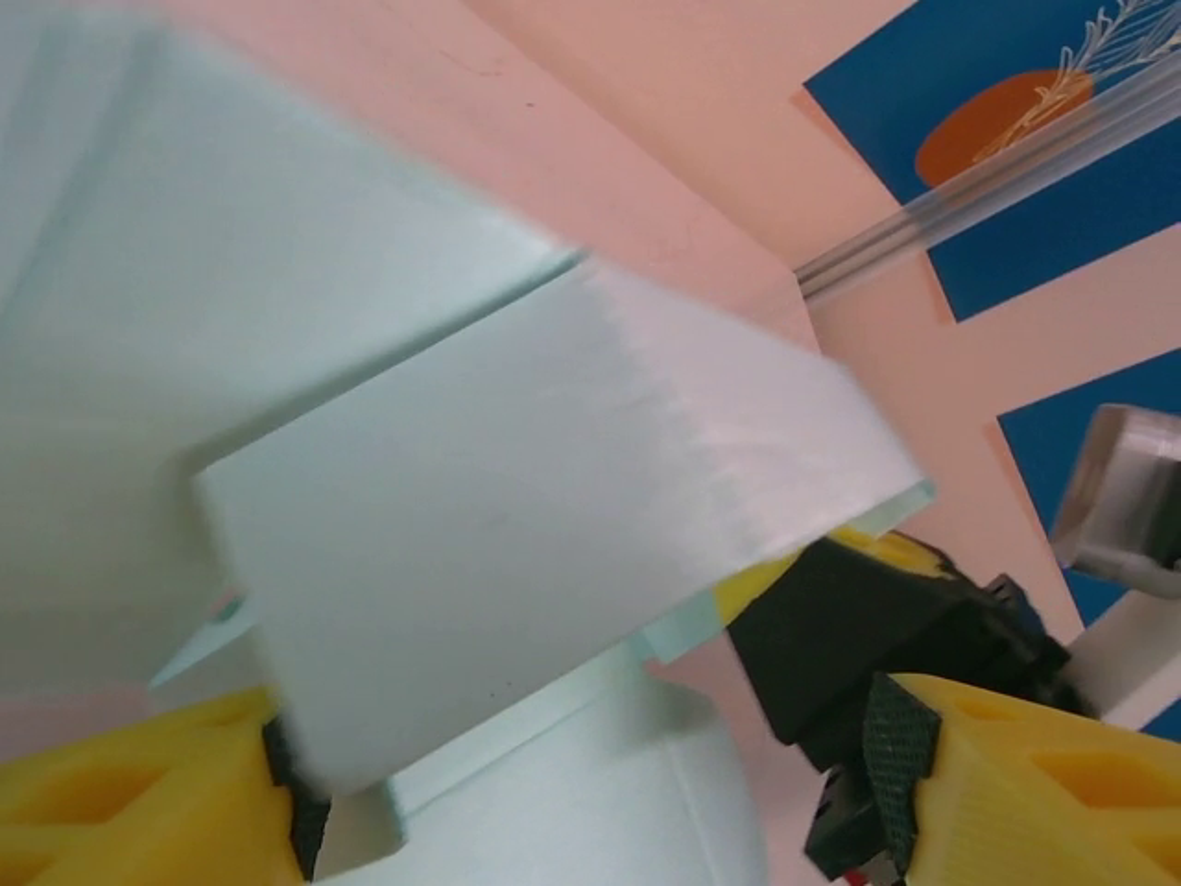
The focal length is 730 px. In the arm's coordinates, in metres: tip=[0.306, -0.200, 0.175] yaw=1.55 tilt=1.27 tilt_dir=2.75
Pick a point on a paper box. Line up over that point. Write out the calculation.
Paper box: pixel (517, 536)
Spot straight below the gripper: (115, 846)
Error right in the picture ≈ -0.027 m, after correcting for the viewing angle (in raw pixels, the point is right of the landing spot)
Error up in the picture ≈ 0.009 m
Picture right, in the arm's axes = (cos(yaw), sin(yaw)) = (cos(1.55), sin(1.55)) = (0.021, 1.000)
Picture up, in the arm's axes = (-sin(yaw), cos(yaw)) = (-1.000, 0.021)
Move = error right × picture right + error up × picture up = -0.027 × (0.021, 1.000) + 0.009 × (-1.000, 0.021) = (-0.010, -0.027) m
Target = tip + move = (0.306, -0.200) + (-0.010, -0.027) = (0.296, -0.227) m
Distance to move = √((-0.010)² + (-0.027)²) = 0.029 m
Lined up already (within 0.02 m)? 0.029 ≥ 0.02, so no
